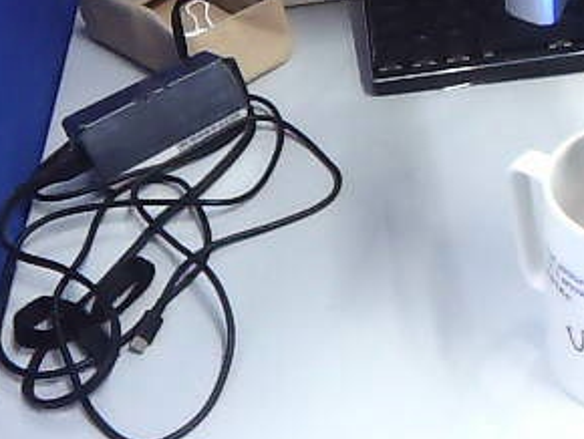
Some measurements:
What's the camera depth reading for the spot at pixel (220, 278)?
Around 54.4 cm

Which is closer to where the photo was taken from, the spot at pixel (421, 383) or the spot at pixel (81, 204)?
The spot at pixel (421, 383)

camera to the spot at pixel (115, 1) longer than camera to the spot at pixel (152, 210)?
Yes

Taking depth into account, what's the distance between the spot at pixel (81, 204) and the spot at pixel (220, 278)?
Around 12.3 cm

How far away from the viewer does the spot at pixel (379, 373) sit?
Around 47.5 cm

